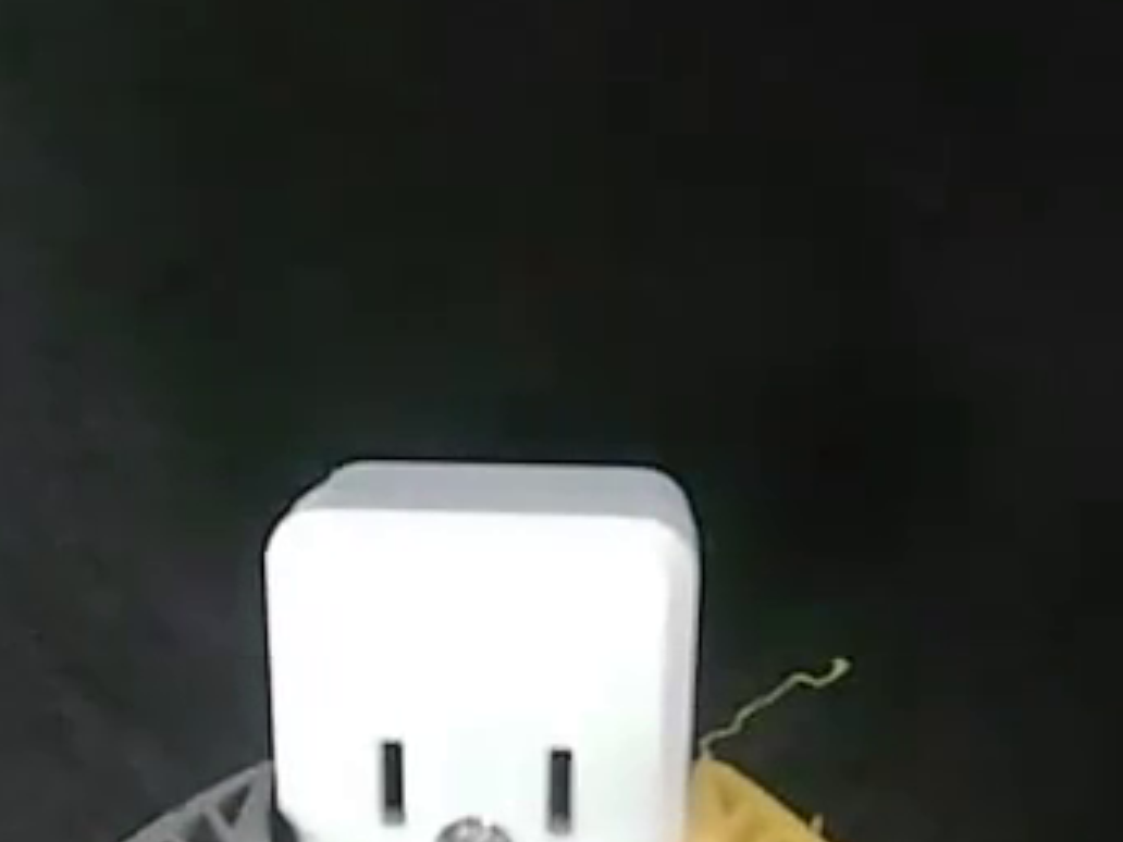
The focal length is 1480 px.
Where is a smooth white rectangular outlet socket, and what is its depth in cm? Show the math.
Pixel: (481, 628)
Edges: (295, 827), (683, 827)
Size in the image = 683 − 295 = 388 px
Actual size ≈ 3.0 cm
Distance from the camera = focal length × actual size ÷ size in the image = 1480 × 3.0 ÷ 388 = 11.4 cm
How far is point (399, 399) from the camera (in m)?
0.135
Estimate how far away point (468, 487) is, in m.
0.113
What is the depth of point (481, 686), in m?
0.109
